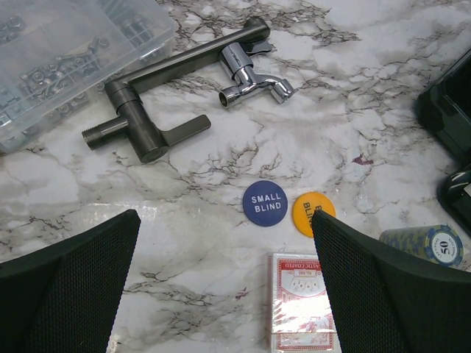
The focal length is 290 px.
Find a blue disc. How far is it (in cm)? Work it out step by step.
Pixel: (263, 201)
Opposite edges: (265, 181), (265, 226)
Size in the image = 226 - 181 = 45 px
True size ≈ 4.7 cm
Distance from the camera = focal length * true size / size in the image = 290 * 4.7 / 45 = 30.3 cm
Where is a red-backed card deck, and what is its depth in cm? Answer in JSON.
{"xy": [303, 327], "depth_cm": 26.3}
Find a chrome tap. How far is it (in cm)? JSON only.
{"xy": [234, 59], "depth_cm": 30.6}
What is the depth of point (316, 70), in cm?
35.4
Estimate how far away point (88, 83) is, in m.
0.268
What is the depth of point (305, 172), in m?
0.319
